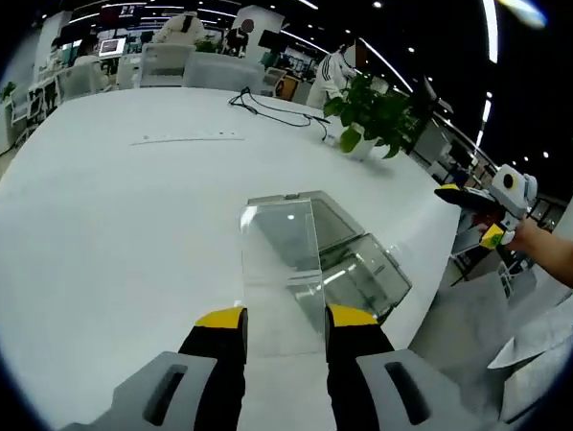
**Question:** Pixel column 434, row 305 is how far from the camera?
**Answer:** 12.0 inches.

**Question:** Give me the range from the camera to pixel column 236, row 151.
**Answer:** 17.2 inches.

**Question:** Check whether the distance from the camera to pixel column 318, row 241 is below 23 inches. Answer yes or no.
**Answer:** Yes.

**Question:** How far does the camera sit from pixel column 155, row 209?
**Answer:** 9.6 inches.

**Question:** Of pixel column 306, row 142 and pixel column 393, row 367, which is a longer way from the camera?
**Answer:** Pixel column 306, row 142.

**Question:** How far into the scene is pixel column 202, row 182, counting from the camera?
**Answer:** 12.6 inches.

